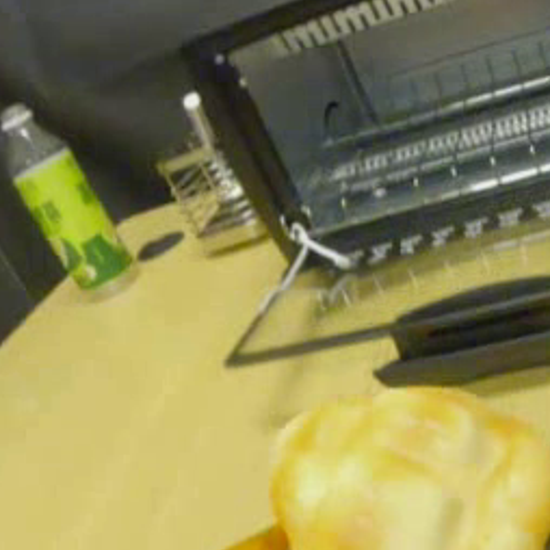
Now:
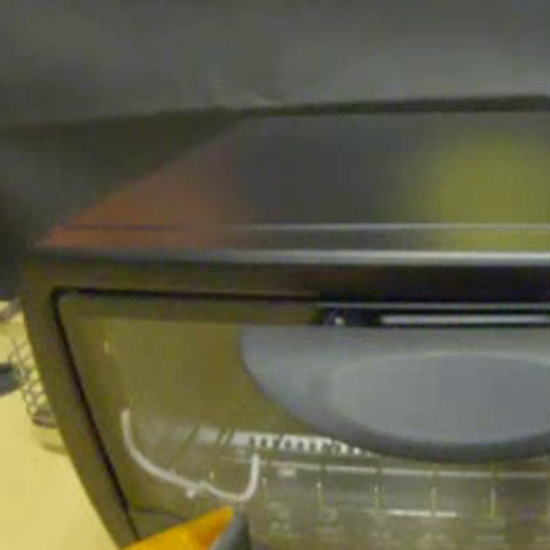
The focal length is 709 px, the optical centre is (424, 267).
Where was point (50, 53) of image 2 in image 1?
[127, 11]
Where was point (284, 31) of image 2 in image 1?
out of view
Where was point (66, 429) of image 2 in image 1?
[237, 141]
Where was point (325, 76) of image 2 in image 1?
out of view
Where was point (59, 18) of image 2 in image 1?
out of view
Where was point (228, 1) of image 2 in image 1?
out of view
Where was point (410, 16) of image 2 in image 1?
out of view
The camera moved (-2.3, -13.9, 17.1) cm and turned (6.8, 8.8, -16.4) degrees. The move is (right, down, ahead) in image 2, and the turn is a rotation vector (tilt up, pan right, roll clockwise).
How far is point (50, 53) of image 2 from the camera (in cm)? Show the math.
In image 1: (127, 11)
Lens distortion: too large to triangulate
Estimated depth ≈ 54.5 cm
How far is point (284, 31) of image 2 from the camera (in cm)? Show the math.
In image 1: out of view, so can't triangulate
Estimated depth ≈ 54.1 cm
